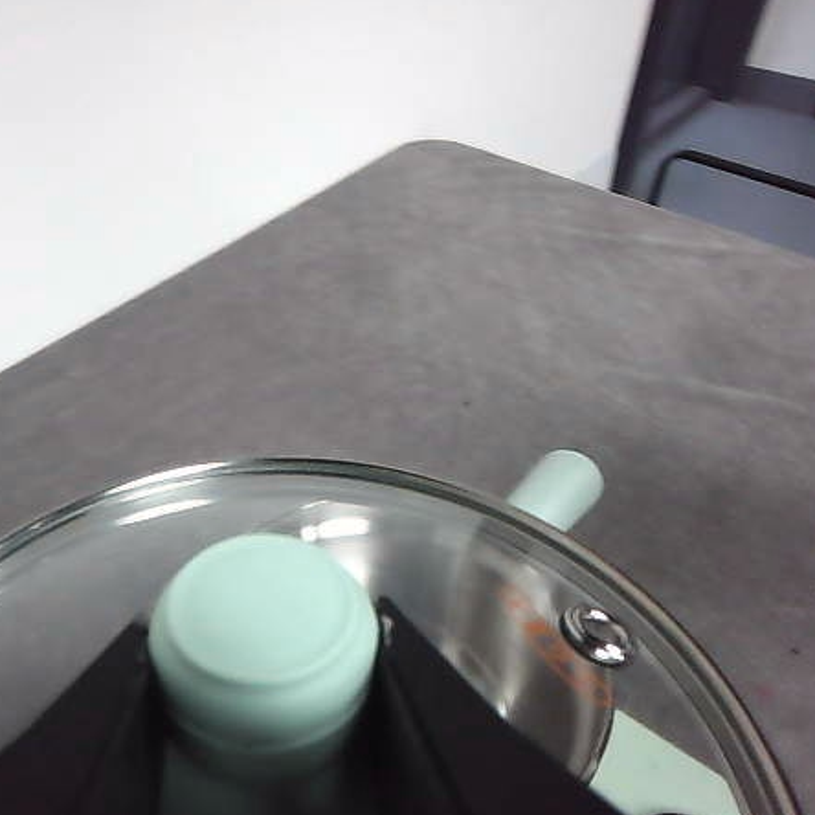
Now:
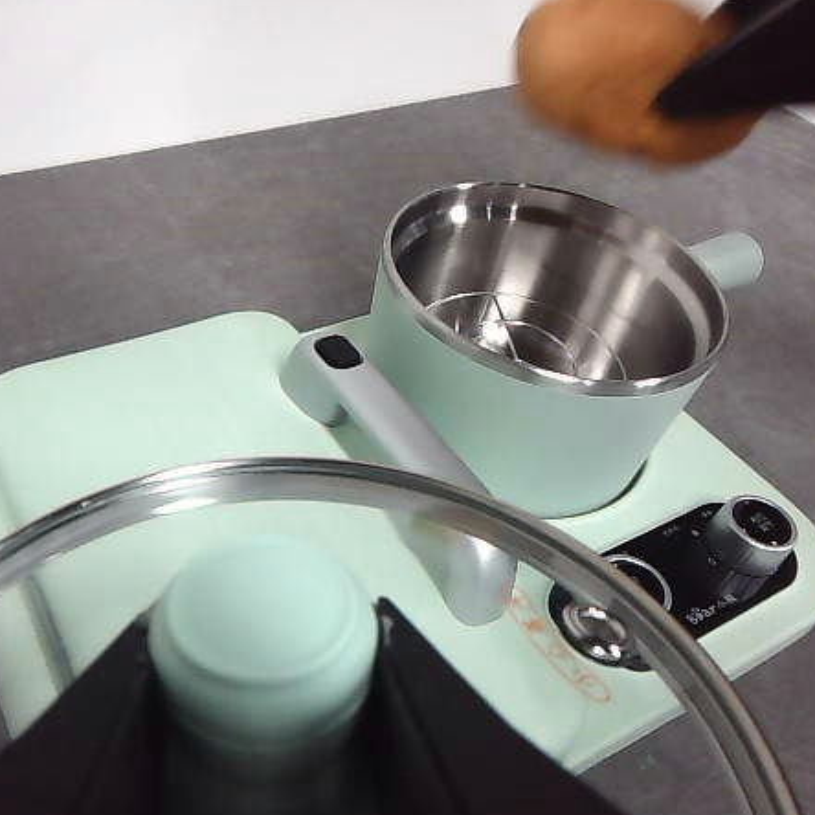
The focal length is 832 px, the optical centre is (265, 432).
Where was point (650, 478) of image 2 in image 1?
hidden
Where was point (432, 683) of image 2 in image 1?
on the gripper
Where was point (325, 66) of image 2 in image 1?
[61, 279]
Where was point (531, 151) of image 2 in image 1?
[310, 302]
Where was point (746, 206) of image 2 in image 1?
[539, 305]
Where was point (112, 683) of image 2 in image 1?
on the gripper
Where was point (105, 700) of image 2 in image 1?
on the gripper
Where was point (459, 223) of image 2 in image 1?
hidden
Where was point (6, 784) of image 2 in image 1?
on the gripper
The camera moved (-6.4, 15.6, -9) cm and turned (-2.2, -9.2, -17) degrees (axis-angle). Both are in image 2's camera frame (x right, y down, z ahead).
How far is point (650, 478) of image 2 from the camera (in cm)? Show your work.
Same point in image 1: hidden, so can't triangulate
Depth by eye ≈ 42.3 cm
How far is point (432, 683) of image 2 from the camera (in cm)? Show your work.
Same point in image 1: it moves with the camera, so can't triangulate
Depth by eye ≈ 9.4 cm
